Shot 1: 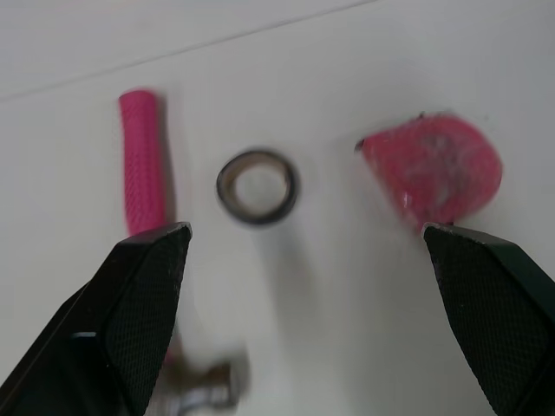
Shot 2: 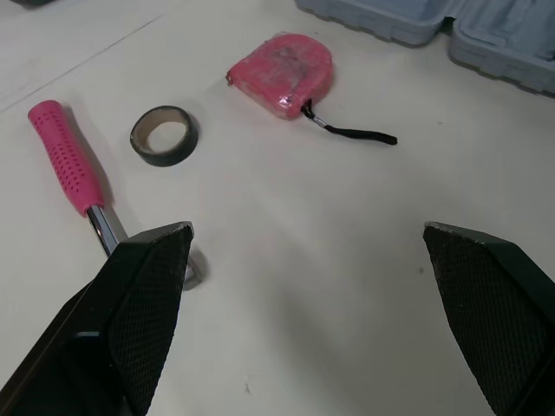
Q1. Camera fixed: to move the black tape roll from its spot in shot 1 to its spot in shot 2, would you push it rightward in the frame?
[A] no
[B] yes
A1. [A]

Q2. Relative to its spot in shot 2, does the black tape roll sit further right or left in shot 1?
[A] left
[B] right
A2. [B]

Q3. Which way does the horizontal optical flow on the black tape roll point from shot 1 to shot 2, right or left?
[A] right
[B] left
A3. [B]

